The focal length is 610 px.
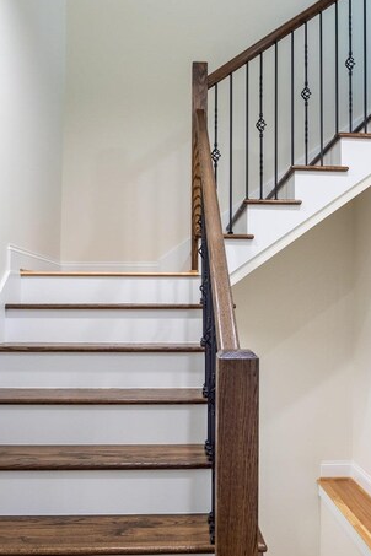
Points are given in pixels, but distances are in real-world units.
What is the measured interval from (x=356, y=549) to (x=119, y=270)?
233 centimetres

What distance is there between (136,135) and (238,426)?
3412mm

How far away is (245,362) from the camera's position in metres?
1.27

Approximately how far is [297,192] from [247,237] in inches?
13.6

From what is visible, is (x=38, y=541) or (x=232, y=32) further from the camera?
(x=232, y=32)

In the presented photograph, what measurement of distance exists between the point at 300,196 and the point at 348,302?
1.20 m

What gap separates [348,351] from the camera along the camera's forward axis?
4.00m

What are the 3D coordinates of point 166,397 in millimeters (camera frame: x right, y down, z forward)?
(-72, 454, 2315)

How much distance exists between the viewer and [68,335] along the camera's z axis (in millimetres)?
2820

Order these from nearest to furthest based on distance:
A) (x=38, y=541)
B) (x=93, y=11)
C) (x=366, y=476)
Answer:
(x=38, y=541), (x=366, y=476), (x=93, y=11)

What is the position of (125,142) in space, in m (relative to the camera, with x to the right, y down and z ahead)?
(-0.42, -0.96, 4.37)

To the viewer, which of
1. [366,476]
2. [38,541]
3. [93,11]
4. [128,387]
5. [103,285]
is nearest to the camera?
[38,541]

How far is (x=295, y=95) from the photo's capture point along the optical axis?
4.35 m

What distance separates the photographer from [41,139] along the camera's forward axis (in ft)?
11.9

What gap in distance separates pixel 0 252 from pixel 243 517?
190cm

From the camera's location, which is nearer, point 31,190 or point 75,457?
point 75,457

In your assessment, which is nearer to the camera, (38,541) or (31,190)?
(38,541)

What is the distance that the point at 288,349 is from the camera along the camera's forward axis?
3995mm

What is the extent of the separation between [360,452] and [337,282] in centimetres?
109

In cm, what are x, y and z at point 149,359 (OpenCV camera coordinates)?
(-15, 34, 254)

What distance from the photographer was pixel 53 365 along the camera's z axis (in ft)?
8.38

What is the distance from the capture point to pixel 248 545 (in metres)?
1.25

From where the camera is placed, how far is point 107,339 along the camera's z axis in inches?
110
